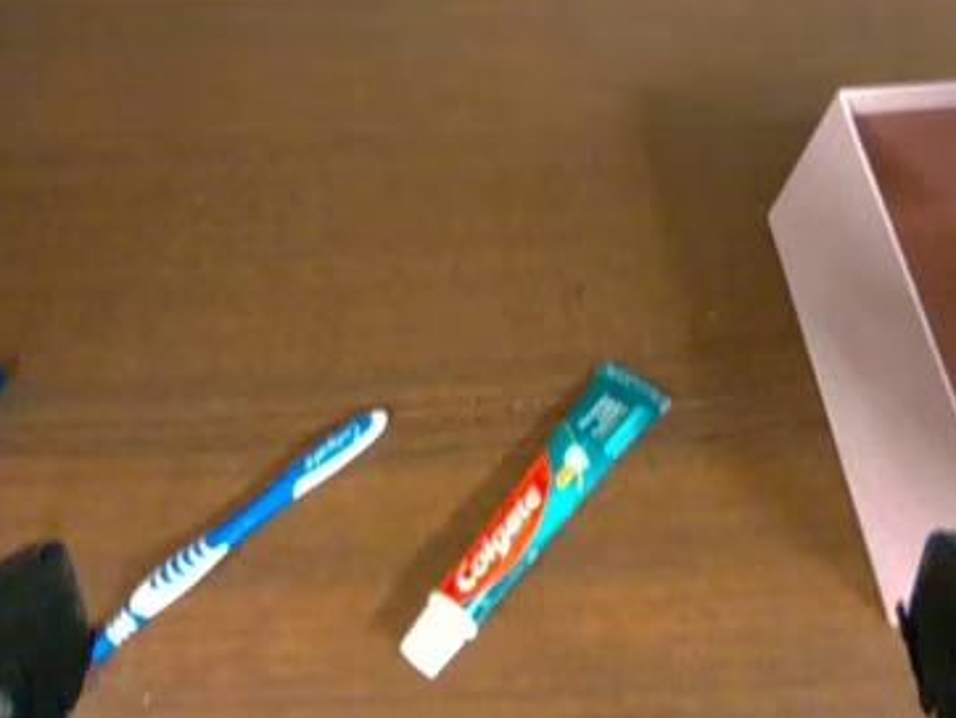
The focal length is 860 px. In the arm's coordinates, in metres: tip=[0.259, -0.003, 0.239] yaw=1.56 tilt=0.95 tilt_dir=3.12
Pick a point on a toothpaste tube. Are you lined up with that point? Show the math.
Toothpaste tube: pixel (621, 402)
Going straight down, the gripper lands at: (481, 693)
Error right in the picture ≈ 0.056 m
Error up in the picture ≈ 0.111 m
Picture right, in the arm's axes = (cos(yaw), sin(yaw)) = (cos(1.56), sin(1.56)) = (0.011, 1.000)
Picture up, in the arm's axes = (-sin(yaw), cos(yaw)) = (-1.000, 0.011)
Move = error right × picture right + error up × picture up = 0.056 × (0.011, 1.000) + 0.111 × (-1.000, 0.011) = (-0.110, 0.057) m
New position = tip + move = (0.259, -0.003) + (-0.110, 0.057) = (0.149, 0.054) m
Distance to move = √((-0.110)² + 0.057²) = 0.124 m
Lined up (within 0.02 m)? 0.124 ≥ 0.02, so no
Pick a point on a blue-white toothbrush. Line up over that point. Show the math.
Blue-white toothbrush: pixel (339, 450)
Going straight down, the gripper lands at: (481, 693)
Error right in the picture ≈ -0.060 m
Error up in the picture ≈ 0.088 m
Picture right, in the arm's axes = (cos(yaw), sin(yaw)) = (cos(1.56), sin(1.56)) = (0.011, 1.000)
Picture up, in the arm's axes = (-sin(yaw), cos(yaw)) = (-1.000, 0.011)
Move = error right × picture right + error up × picture up = -0.060 × (0.011, 1.000) + 0.088 × (-1.000, 0.011) = (-0.089, -0.059) m
New position = tip + move = (0.259, -0.003) + (-0.089, -0.059) = (0.170, -0.062) m
Distance to move = √((-0.089)² + (-0.059)²) = 0.107 m
Lined up already (within 0.02 m)? 0.107 ≥ 0.02, so no
